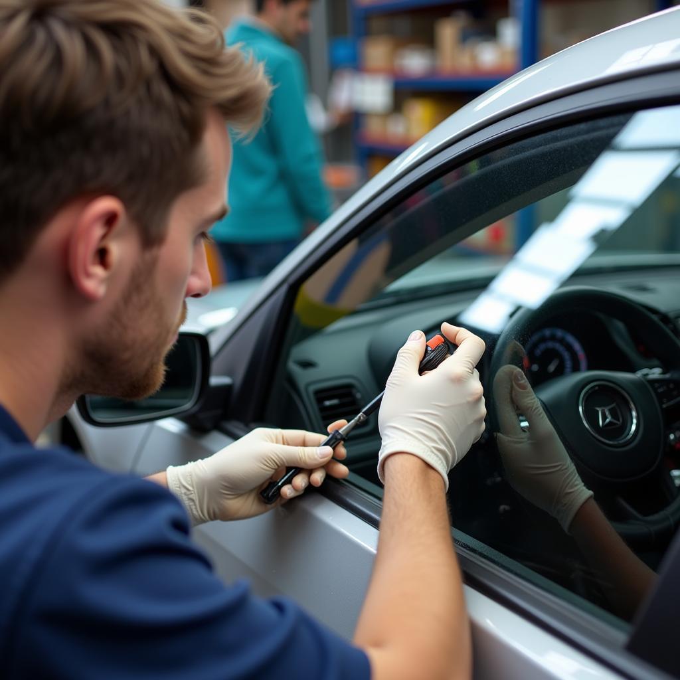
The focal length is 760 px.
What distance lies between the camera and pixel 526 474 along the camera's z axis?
110cm

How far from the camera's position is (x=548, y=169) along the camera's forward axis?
112 cm

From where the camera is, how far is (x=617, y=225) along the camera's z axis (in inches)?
48.0

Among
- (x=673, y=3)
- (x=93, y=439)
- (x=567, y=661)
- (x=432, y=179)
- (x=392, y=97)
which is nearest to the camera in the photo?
(x=567, y=661)

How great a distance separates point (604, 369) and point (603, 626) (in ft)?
2.47

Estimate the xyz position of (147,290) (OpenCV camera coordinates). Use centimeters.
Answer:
(-23, -6, 92)

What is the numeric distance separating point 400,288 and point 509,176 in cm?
63

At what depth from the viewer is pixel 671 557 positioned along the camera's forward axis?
0.75m

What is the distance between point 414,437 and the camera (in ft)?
3.52

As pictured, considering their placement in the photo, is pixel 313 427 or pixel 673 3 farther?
pixel 673 3

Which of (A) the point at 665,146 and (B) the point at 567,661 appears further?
(A) the point at 665,146

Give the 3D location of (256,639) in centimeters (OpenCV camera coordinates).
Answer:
(-8, 29, 75)

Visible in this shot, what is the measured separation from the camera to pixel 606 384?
4.32 feet

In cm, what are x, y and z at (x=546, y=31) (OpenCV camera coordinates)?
(123, -185, 457)

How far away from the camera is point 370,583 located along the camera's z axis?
93cm

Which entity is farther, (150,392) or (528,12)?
(528,12)

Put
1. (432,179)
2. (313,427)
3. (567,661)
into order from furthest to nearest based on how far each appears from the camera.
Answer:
(313,427) > (432,179) > (567,661)

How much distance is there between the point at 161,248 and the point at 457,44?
468cm

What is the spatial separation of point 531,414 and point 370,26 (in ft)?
19.2

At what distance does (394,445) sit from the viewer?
1074 mm

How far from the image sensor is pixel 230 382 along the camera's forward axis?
1.56 meters

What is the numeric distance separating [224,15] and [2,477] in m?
8.73

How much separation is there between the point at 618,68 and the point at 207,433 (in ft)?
3.35
